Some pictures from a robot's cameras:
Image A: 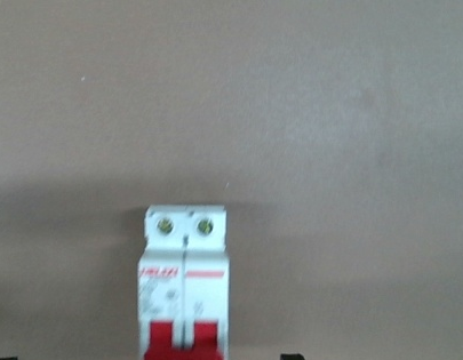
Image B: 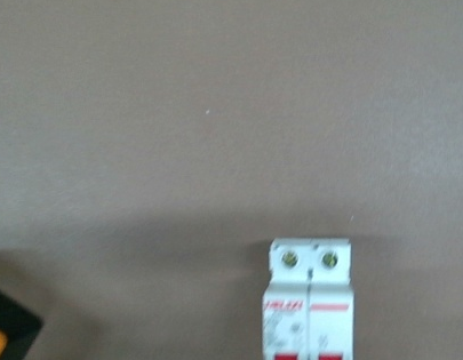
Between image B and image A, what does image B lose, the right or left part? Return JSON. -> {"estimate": "right"}
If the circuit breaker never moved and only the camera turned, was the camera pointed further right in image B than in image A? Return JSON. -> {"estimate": "no"}
